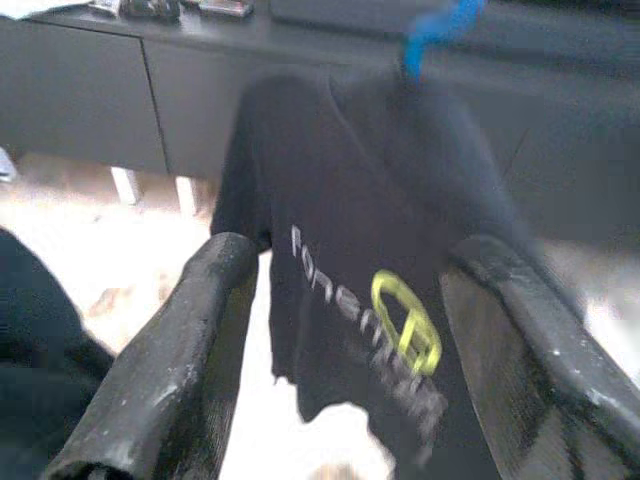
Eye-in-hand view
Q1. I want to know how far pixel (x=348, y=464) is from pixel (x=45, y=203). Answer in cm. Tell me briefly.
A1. The actual distance between pixel (x=348, y=464) and pixel (x=45, y=203) is close to 108.3 cm.

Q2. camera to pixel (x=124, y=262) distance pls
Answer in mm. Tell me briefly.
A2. Along the camera's viewing axis, pixel (x=124, y=262) is 1035 mm out.

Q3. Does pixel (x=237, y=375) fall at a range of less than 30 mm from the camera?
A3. no

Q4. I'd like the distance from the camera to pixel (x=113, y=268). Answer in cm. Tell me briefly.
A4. Pixel (x=113, y=268) sits 101.8 cm from the camera.

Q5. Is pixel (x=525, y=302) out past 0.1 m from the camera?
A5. no

